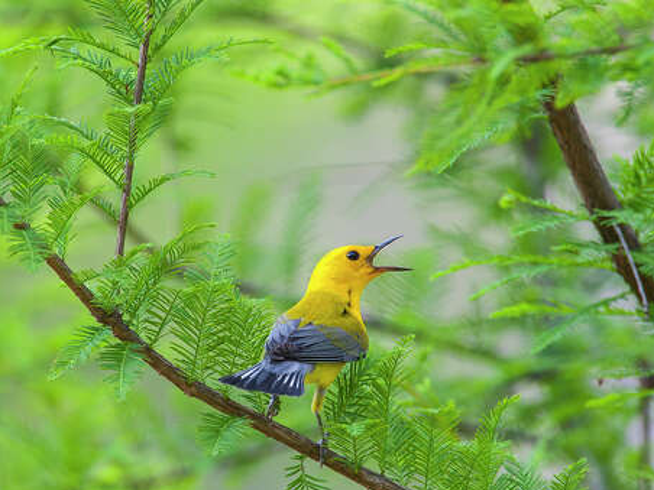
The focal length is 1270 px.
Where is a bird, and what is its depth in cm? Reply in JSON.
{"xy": [317, 331], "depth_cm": 66.2}
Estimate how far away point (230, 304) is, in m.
0.561
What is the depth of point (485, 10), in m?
0.478
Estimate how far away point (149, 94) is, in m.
0.544
